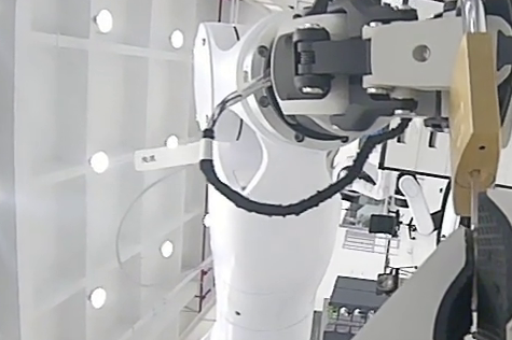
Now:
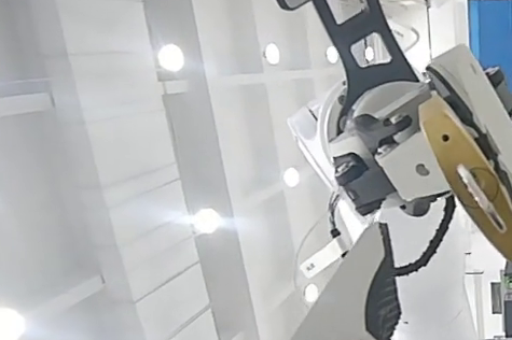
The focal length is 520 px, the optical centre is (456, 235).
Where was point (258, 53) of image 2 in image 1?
[86, 16]
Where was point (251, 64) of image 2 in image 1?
[76, 26]
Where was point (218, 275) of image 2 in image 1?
out of view
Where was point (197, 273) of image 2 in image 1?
out of view
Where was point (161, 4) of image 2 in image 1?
out of view
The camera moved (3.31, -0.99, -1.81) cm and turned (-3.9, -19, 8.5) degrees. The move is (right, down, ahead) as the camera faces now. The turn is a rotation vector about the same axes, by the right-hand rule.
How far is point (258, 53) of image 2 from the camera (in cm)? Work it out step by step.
Match in image 1: (86, 16)
Lens distortion: too large to triangulate
Depth ~ 473.2 cm
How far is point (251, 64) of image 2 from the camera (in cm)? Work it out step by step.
Match in image 1: (76, 26)
Lens distortion: too large to triangulate
Depth ~ 465.6 cm
